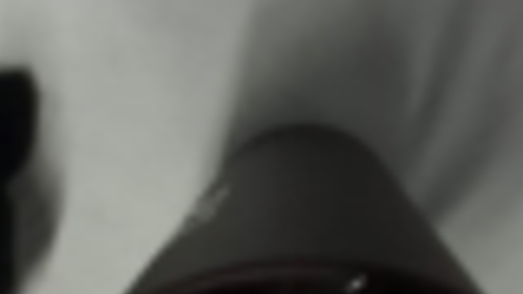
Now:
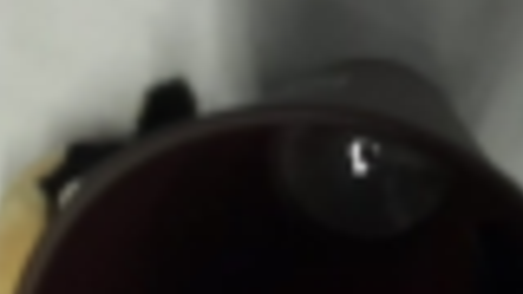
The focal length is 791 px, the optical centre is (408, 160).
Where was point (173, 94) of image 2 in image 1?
[11, 86]
